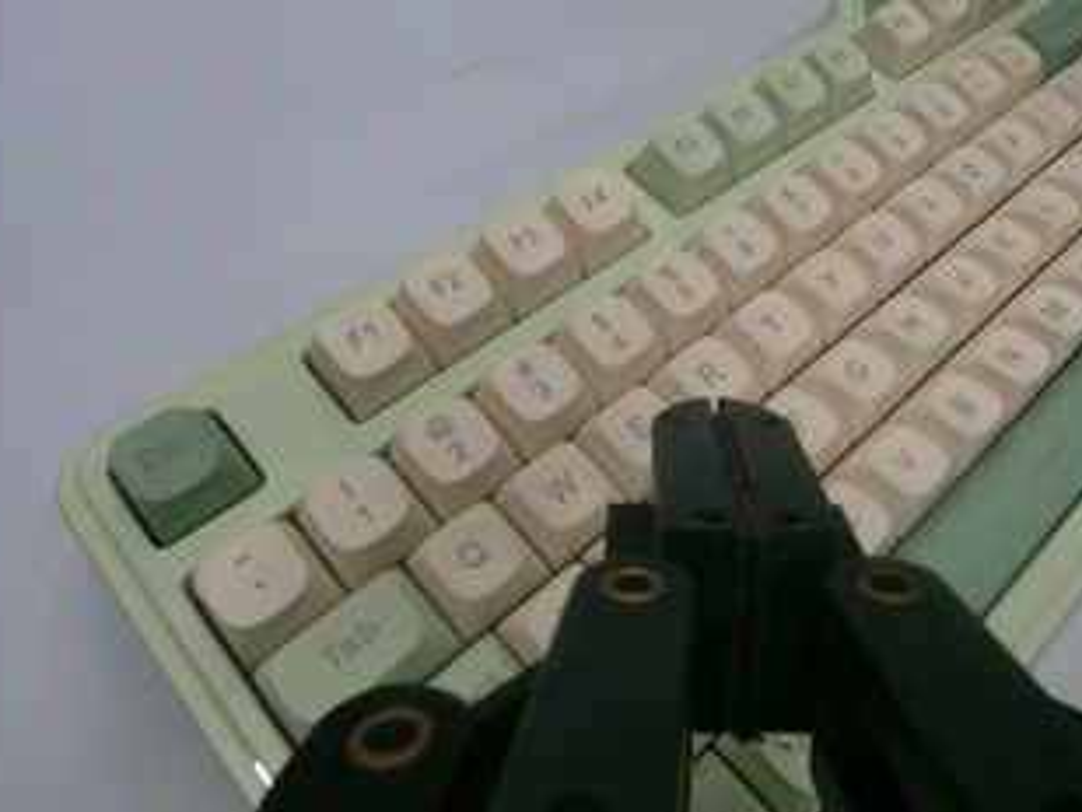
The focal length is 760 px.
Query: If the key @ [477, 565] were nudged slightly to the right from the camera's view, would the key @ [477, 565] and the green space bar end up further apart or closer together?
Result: Closer together
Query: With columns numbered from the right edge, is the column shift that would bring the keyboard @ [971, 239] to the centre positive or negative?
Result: Positive
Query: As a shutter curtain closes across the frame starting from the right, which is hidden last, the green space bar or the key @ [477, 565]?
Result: The key
